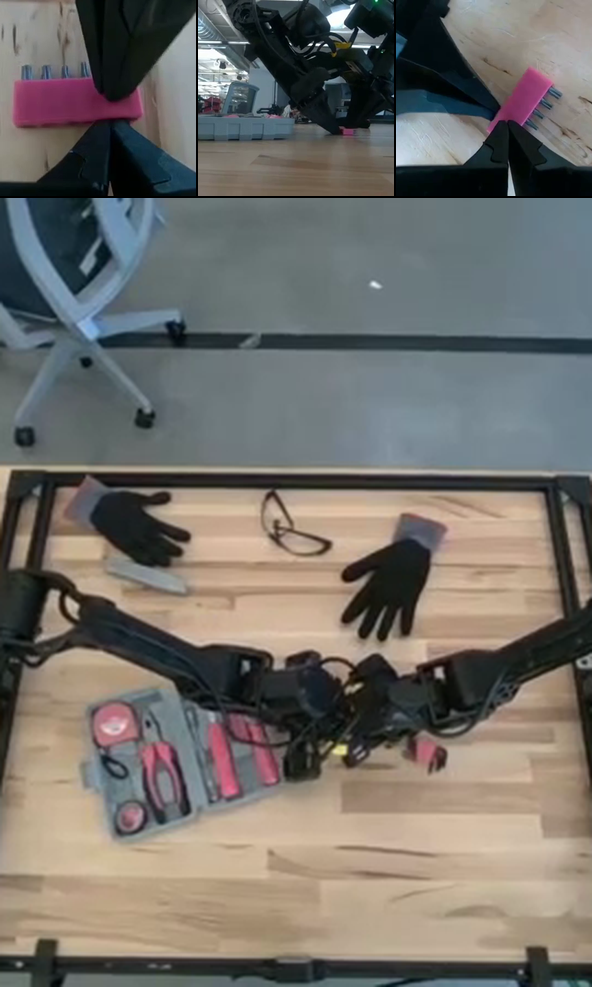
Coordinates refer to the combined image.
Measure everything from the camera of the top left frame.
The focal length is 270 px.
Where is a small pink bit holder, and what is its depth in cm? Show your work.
Location: (76, 101)
Opposite edges: (14, 104), (141, 99)
Apparent size = sqrt((141 - 14)**2 + (104 - 99)**2) = 127 px
True size ~ 4.7 cm
Depth = focal length * true size / apparent size = 270 * 4.7 / 127 = 10.0 cm
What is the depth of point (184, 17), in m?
0.07
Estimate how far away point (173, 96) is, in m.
0.11
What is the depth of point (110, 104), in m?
0.10
